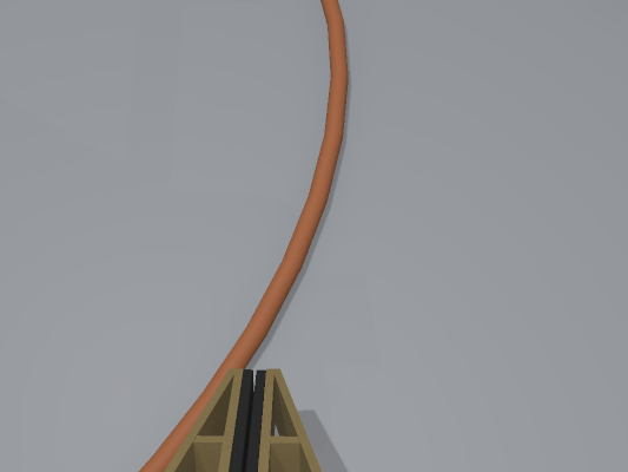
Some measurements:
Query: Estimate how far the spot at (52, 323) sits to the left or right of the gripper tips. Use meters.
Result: Left 0.064 m
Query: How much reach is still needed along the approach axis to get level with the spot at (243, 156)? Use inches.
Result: 3.2 in
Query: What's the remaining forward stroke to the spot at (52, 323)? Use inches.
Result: 1.4 in
